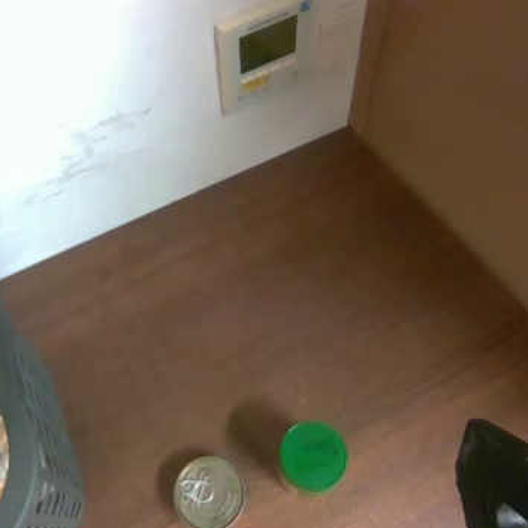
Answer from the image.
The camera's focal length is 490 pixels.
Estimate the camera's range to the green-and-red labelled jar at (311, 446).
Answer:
18.9 in.
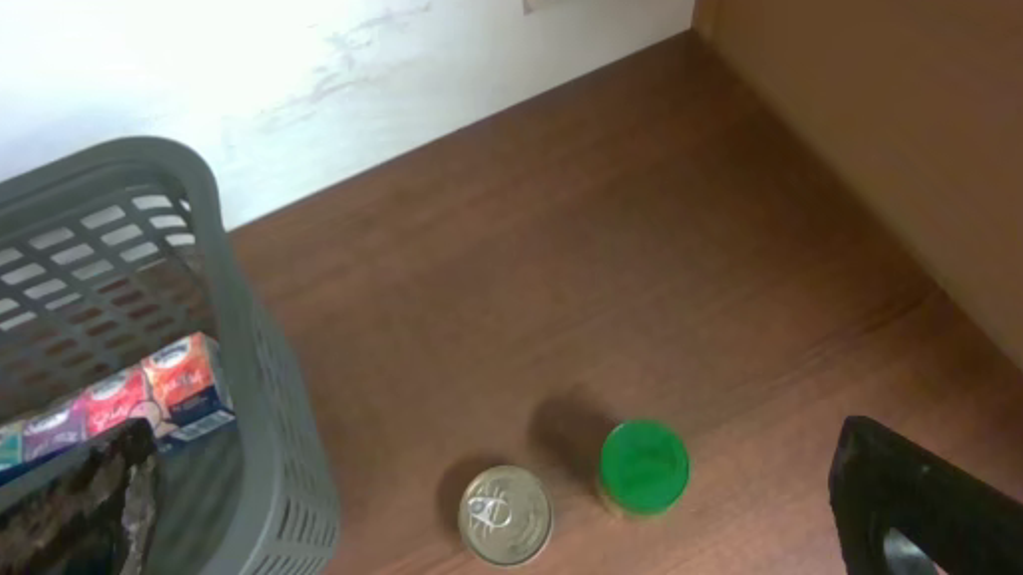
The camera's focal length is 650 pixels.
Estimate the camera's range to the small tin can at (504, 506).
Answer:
20.4 in.
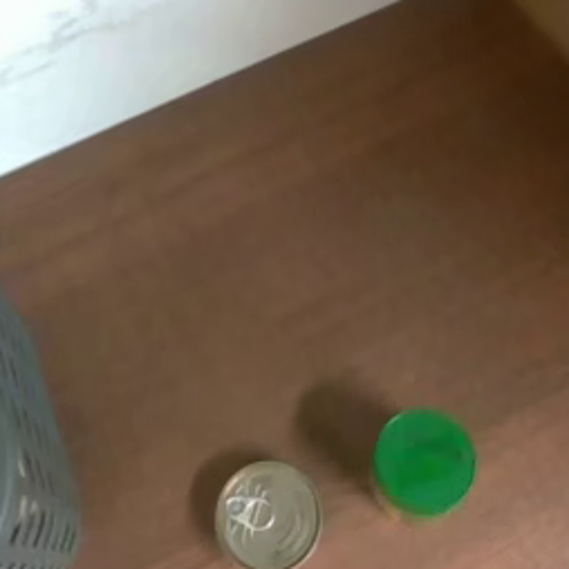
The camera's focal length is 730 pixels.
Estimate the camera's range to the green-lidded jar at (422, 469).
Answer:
18.7 in.
